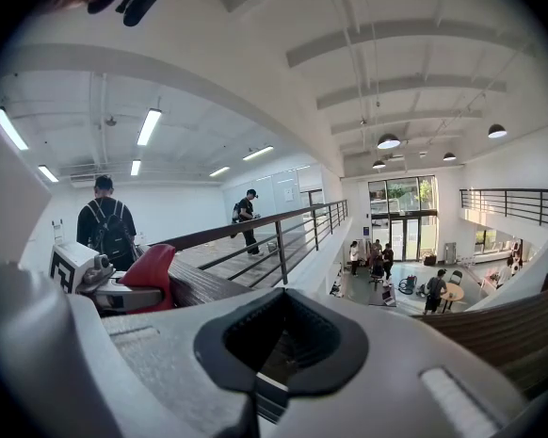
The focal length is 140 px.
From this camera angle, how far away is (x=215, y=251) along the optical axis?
4.190 m

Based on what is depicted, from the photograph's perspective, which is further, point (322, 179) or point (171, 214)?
point (171, 214)

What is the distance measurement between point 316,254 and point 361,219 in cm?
517.2

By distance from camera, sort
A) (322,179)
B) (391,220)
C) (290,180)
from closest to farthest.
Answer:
(322,179)
(290,180)
(391,220)

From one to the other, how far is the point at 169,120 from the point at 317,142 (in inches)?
140.76

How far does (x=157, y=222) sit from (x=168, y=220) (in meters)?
0.405

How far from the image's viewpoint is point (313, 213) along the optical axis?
99.60 inches

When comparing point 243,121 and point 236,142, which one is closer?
point 243,121

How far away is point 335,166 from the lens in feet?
14.334

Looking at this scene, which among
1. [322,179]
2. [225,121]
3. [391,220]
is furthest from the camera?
[391,220]

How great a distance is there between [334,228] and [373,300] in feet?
8.125

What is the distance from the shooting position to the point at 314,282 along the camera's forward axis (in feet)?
6.016

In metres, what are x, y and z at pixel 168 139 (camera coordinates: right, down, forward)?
(-3.193, -2.339, 3.437)

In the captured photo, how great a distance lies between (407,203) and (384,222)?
1451 mm

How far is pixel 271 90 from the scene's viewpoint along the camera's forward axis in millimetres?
1429

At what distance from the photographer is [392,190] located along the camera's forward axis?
17.770 ft

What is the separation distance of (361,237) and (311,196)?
347.8 cm

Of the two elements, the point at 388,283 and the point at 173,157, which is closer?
the point at 388,283

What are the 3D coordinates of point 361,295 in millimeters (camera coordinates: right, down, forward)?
(3074, 2751, 4175)

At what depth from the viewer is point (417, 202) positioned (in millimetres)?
4799

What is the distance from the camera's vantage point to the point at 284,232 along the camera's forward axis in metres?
1.719

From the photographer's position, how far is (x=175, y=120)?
2720mm

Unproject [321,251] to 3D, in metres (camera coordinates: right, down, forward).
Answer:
(0.917, 0.642, 2.612)
